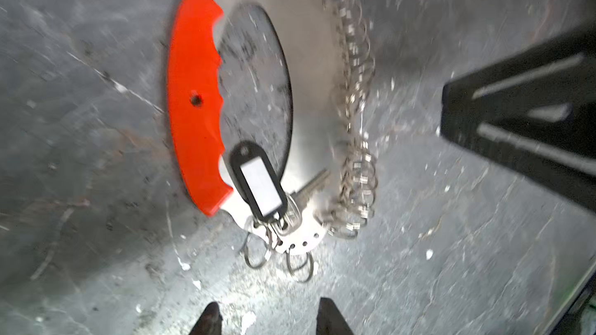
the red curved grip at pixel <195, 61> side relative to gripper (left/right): Left.
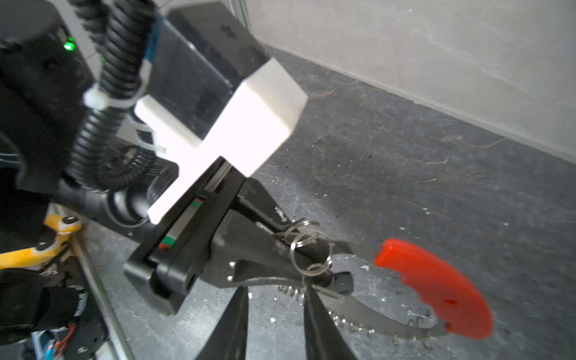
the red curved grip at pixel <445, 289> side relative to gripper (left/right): Right.
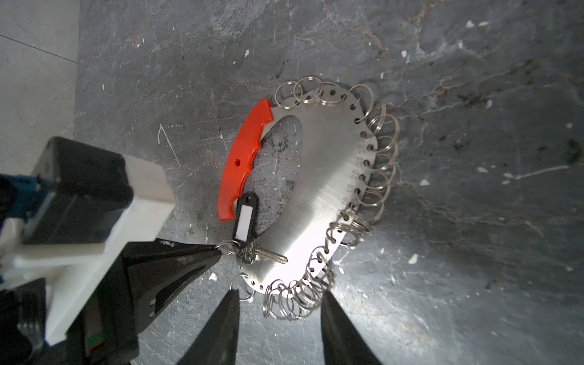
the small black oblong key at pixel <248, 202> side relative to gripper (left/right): Left.
